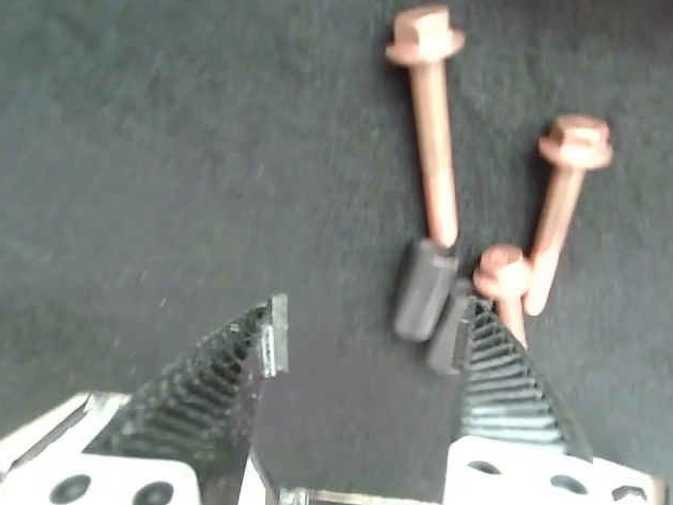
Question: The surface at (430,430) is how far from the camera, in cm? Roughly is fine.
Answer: 20 cm

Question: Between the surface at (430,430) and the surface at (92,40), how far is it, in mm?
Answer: 181 mm

